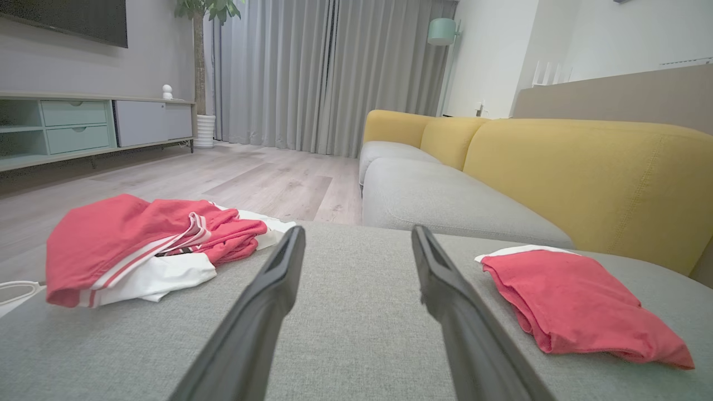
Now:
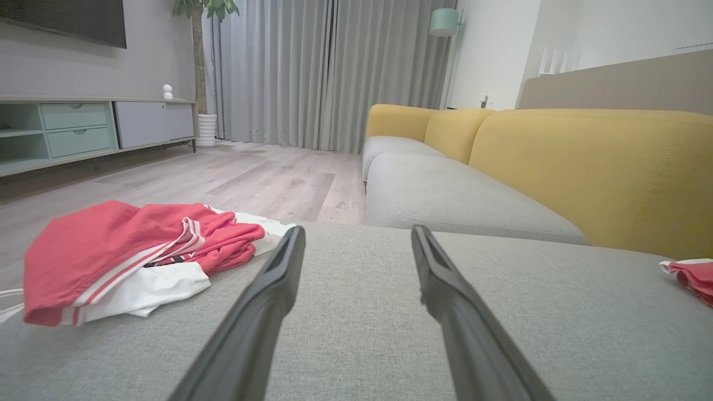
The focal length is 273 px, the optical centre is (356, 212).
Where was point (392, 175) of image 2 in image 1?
[388, 179]
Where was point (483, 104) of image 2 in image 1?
[478, 113]
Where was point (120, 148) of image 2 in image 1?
[118, 146]
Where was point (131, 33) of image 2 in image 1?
[133, 33]
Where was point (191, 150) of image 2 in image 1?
[189, 150]
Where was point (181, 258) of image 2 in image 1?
[189, 249]
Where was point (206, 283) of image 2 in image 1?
[213, 272]
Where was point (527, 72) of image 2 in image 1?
[521, 82]
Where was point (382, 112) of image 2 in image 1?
[380, 117]
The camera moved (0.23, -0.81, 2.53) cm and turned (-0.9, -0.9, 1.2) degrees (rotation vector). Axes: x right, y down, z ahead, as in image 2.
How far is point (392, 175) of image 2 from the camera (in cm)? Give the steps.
Same point in image 1: (388, 179)
Lens distortion: small
Without the rotation = (388, 179) rotated by (0.9, 0.9, -1.2) degrees = (392, 174)
Disparity in y = 174 - 175 = -1 px, too small to triangulate
Depth by eye ≈ 106.9 cm
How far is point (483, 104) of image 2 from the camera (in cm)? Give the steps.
Same point in image 1: (478, 113)
Lens distortion: small
Without the rotation = (478, 113) rotated by (0.9, 0.9, -1.2) degrees = (482, 105)
Disparity in x = 482 - 483 = -1 px, too small to triangulate
Depth by eye ≈ 227.6 cm
